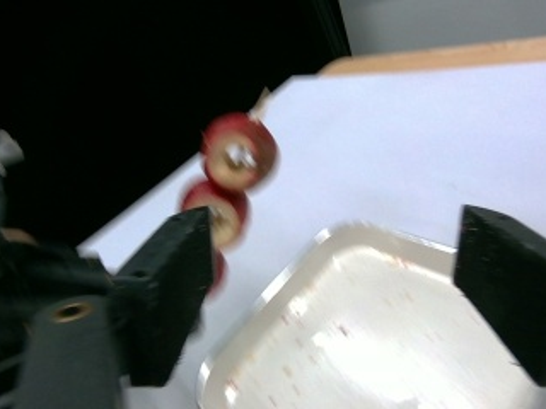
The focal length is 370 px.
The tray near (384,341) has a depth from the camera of 19.5 centimeters.
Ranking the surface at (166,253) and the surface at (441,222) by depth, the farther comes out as the surface at (441,222).
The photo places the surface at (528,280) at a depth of 6.9 centimeters.
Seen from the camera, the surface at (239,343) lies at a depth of 23.1 centimeters.
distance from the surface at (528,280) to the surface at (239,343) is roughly 19.1 centimeters
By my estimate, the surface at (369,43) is 169.8 centimeters from the camera.
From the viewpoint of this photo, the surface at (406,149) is 32.0 centimeters away.
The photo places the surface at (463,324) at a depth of 18.0 centimeters.
